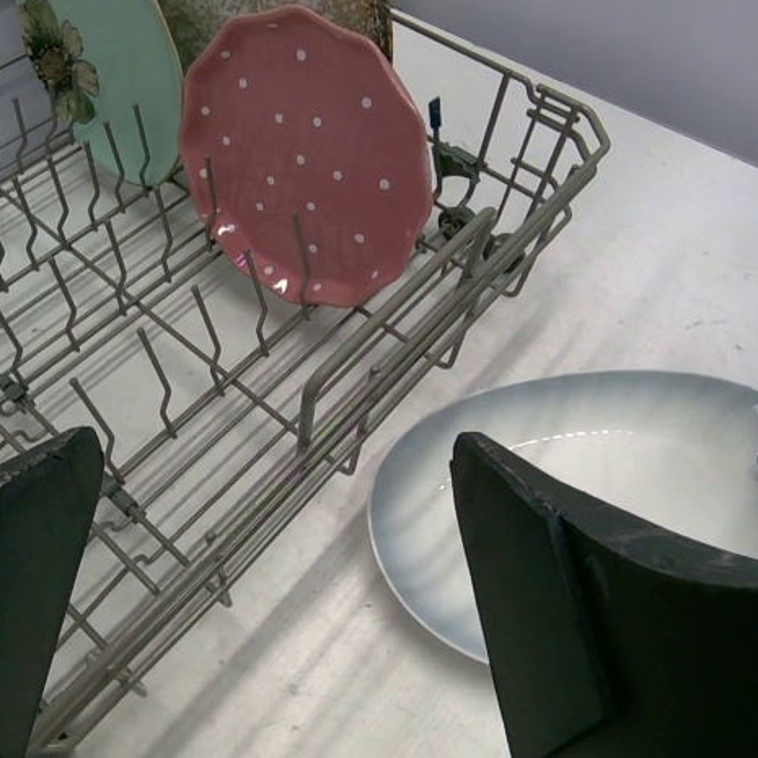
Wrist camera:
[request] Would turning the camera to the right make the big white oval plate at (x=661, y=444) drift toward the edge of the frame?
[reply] no
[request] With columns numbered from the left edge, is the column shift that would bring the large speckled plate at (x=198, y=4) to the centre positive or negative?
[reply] positive
